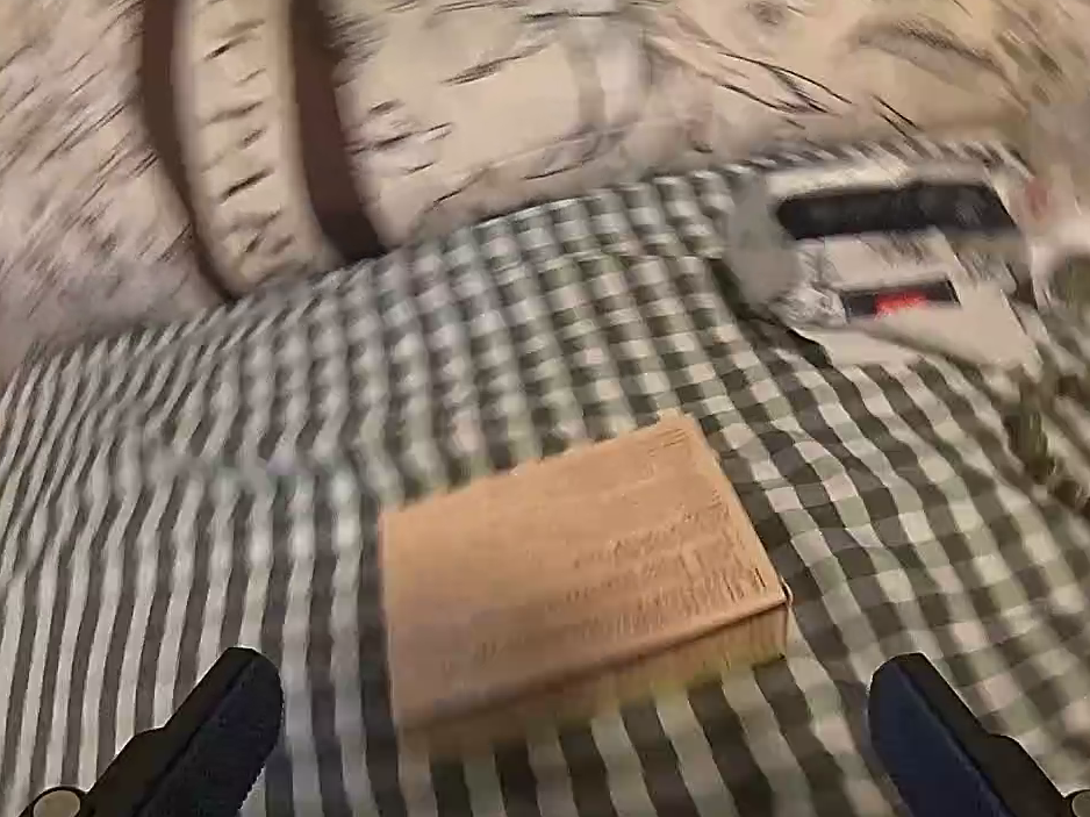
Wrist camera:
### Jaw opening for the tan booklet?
102 millimetres

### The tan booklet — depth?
185 millimetres

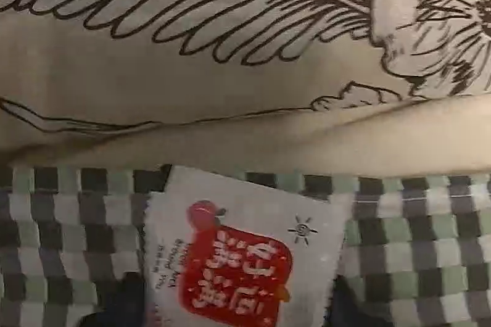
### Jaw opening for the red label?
30 millimetres

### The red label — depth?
108 millimetres

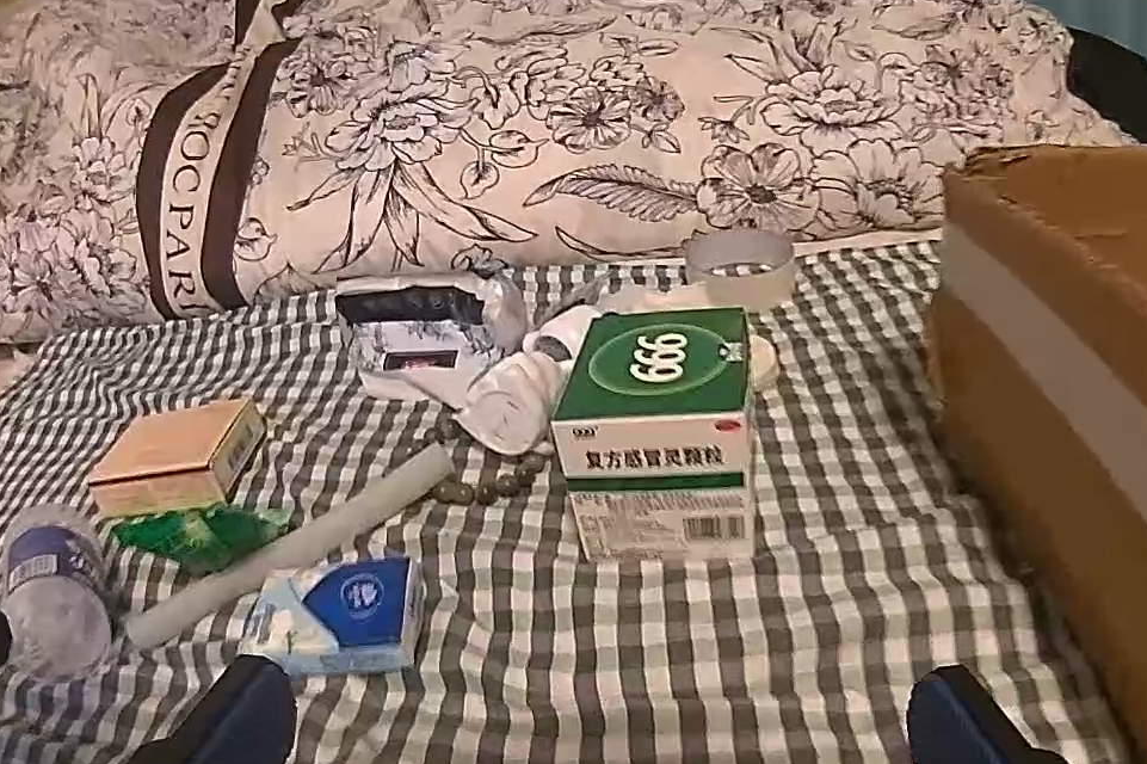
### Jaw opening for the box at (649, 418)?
75 millimetres

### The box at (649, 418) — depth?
276 millimetres

